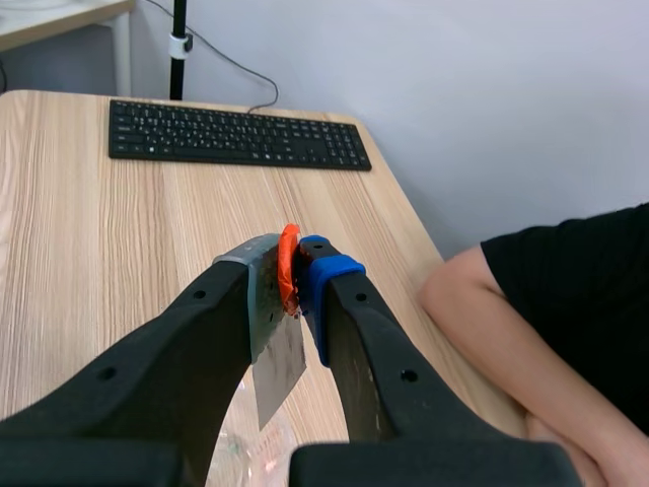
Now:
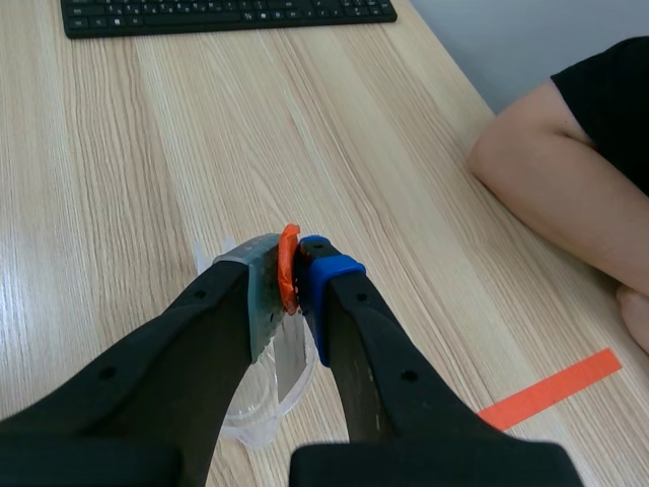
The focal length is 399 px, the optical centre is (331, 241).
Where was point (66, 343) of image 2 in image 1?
hidden
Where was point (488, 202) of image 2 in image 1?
[431, 330]
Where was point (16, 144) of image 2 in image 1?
[55, 243]
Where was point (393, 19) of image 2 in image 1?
[368, 170]
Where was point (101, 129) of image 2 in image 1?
[127, 237]
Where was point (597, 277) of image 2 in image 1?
[512, 401]
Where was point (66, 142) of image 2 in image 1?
[96, 245]
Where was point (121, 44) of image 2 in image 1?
[151, 167]
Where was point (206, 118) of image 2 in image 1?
[213, 237]
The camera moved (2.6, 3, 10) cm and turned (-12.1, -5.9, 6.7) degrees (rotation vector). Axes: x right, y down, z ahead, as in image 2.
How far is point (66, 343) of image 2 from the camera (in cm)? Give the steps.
In image 1: hidden, so can't triangulate
Estimated depth ≈ 29.2 cm
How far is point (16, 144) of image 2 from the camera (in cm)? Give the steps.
In image 1: (55, 243)
Lens distortion: small
Corrected for the turn = (55, 243) rotated by (12.1, 5.9, -6.7) degrees = (106, 189)
Shift in x = 106 − 16 = 90 px
Pixels from centre = 106 − 331 = -225 px
Depth = (focal length × move right − pixels from centre × move ahead) ÷ shift = (399 × 2.6 − (-225) × 10) ÷ 90 = (1037.4 − (-2250)) ÷ 90 = 3287.4 ÷ 90 = 36.5 cm
